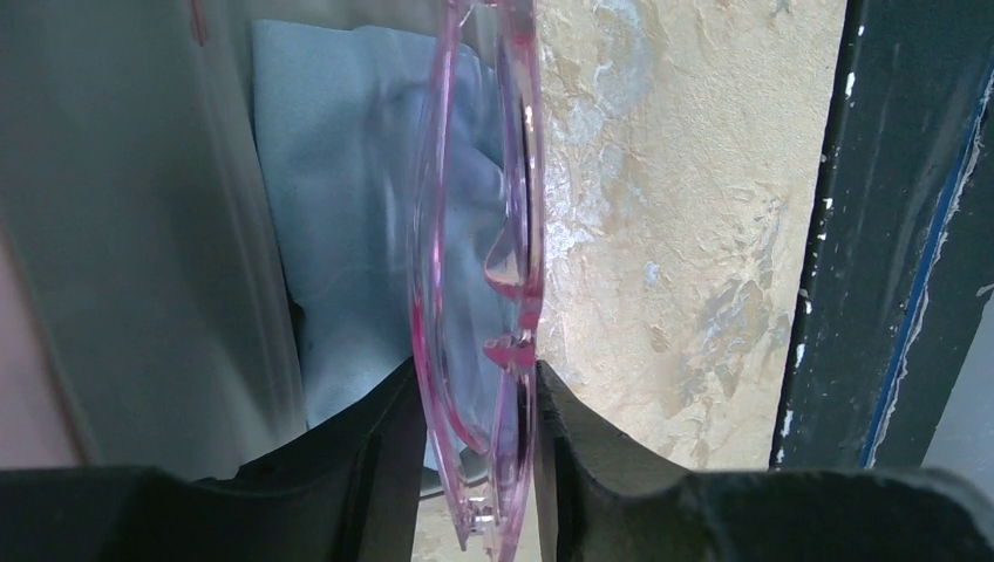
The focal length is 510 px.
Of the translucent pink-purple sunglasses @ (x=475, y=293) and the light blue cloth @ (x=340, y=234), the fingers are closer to the translucent pink-purple sunglasses.
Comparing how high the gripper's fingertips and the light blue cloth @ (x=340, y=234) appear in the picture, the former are lower.
